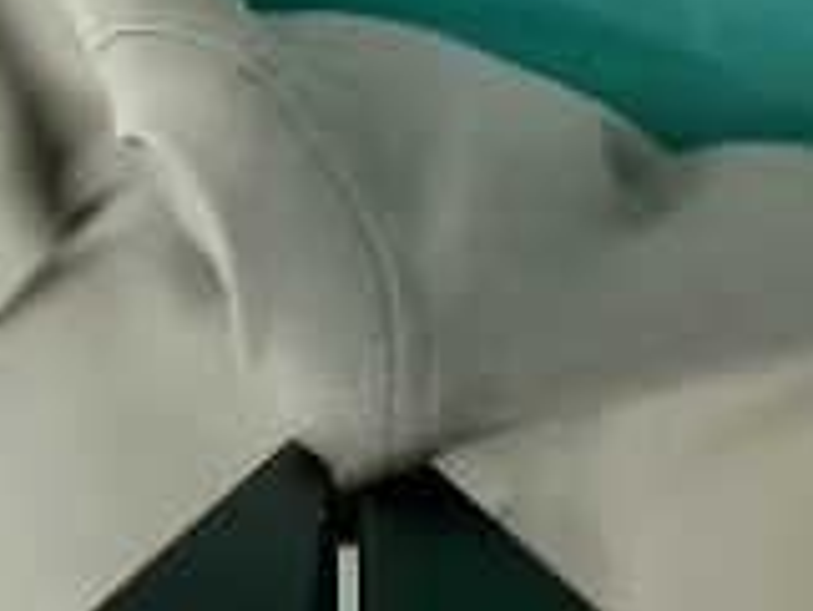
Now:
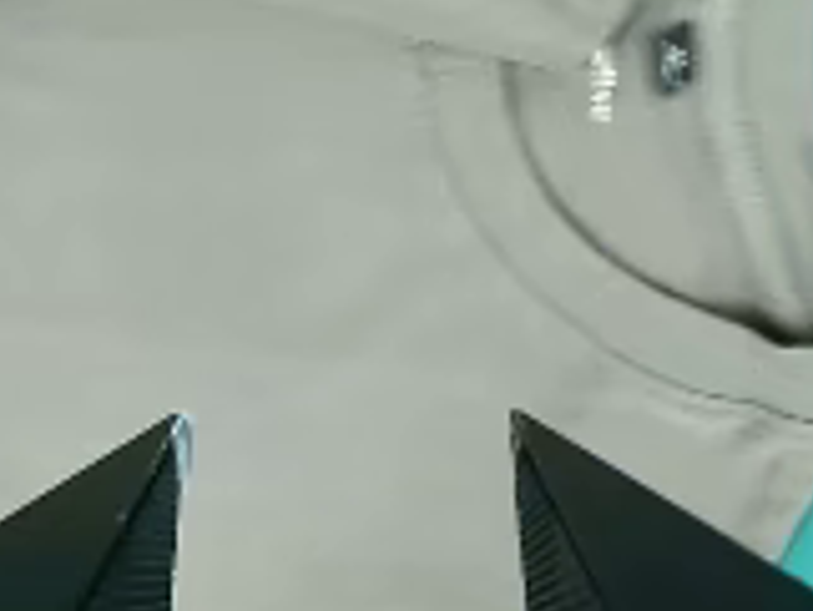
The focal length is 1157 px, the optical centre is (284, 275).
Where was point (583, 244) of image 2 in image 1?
out of view
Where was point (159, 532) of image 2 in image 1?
on the gripper
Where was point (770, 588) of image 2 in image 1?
on the gripper
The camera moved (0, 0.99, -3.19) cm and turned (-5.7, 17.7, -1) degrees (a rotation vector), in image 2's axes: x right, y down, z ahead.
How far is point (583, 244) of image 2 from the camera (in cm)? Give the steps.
Match in image 1: out of view, so can't triangulate
Estimated depth ≈ 33.8 cm
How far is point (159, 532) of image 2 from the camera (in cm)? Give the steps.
Match in image 1: it moves with the camera, so can't triangulate
Estimated depth ≈ 14.5 cm
